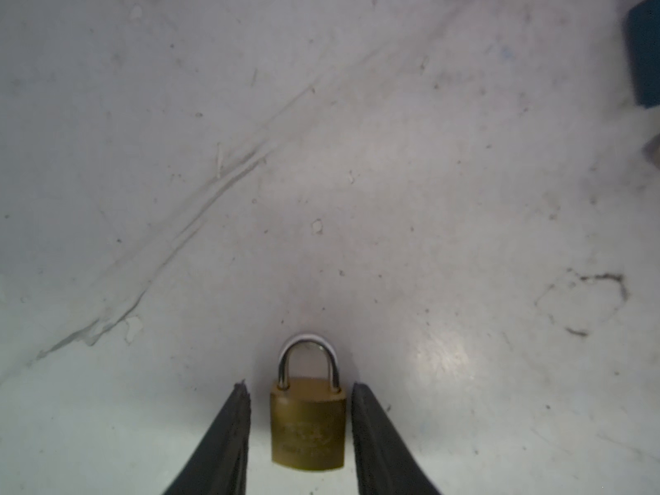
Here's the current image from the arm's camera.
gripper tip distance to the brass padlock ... 7 millimeters
